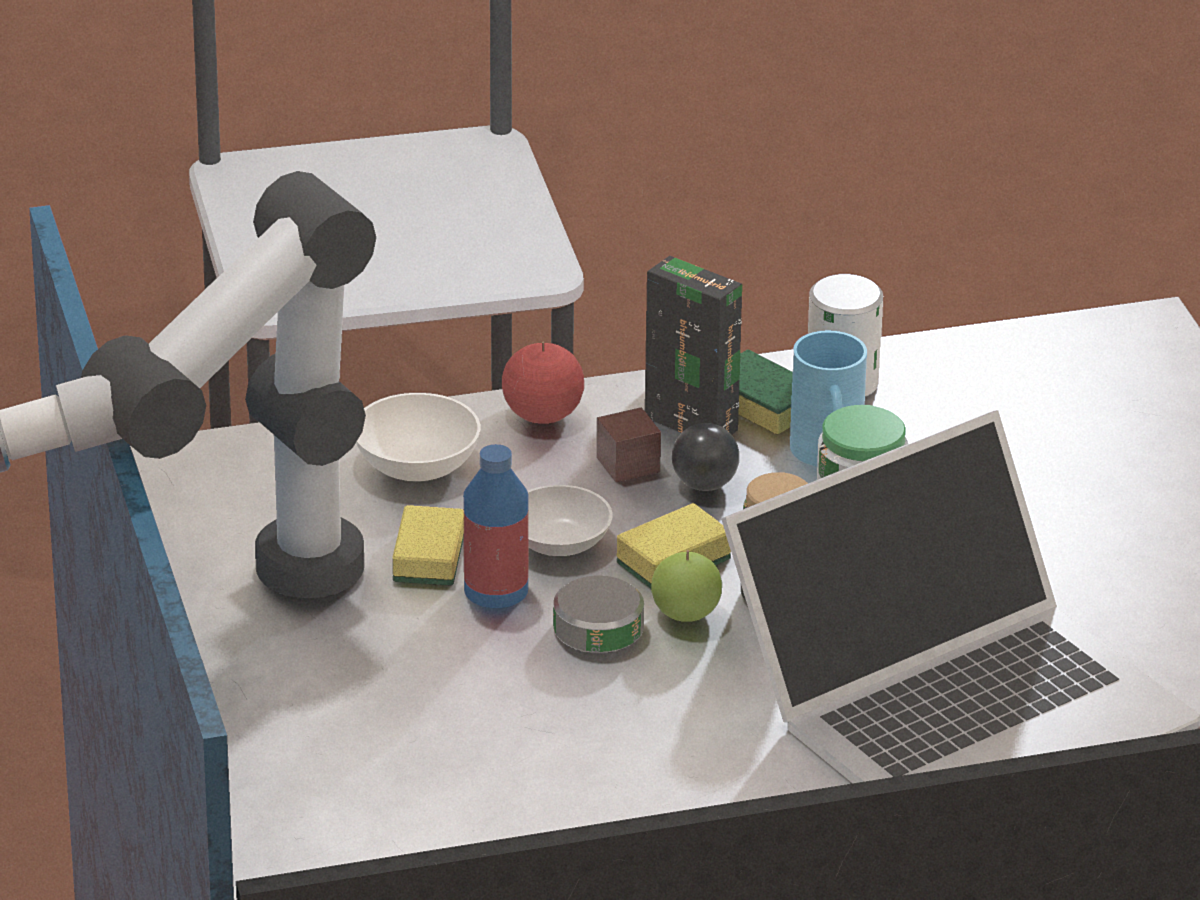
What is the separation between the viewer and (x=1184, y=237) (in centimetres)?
689.4

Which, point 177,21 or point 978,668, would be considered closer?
point 978,668

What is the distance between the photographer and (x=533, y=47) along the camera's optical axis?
24.101 feet

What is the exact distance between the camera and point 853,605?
4416 mm

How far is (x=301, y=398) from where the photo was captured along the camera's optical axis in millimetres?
4438

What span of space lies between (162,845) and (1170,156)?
316.8 cm

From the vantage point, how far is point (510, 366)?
4.776 m

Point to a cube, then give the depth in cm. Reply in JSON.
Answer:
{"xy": [628, 444], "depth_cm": 469.8}

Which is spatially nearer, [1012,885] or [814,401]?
[1012,885]

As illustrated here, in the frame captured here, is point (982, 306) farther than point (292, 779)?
Yes

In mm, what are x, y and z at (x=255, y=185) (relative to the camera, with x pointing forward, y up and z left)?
(6088, 335, 437)

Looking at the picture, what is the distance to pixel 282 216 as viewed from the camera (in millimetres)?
4364

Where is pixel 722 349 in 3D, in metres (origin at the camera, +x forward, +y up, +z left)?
(4.713, 0.099, -0.120)

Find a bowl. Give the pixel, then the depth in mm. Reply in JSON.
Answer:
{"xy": [418, 435], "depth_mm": 4768}

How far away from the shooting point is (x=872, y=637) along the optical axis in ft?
14.516

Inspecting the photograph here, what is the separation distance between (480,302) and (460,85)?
56.10 inches

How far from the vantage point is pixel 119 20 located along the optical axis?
7405 mm

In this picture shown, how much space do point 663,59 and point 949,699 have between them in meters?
3.037

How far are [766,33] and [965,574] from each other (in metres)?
3.009
